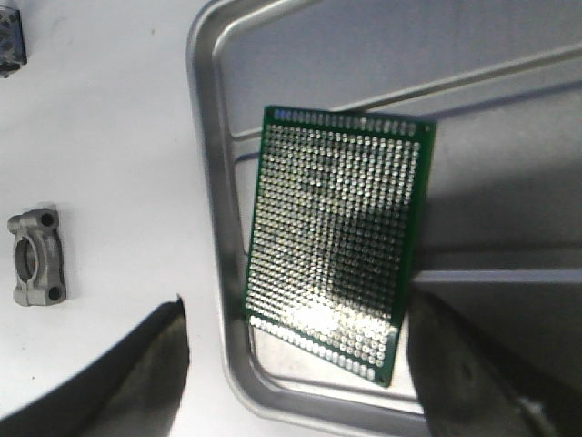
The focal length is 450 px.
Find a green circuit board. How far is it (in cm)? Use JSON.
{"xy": [344, 175], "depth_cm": 13.8}
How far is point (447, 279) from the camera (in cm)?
12.3
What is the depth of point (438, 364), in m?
0.10
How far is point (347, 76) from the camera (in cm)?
13.6
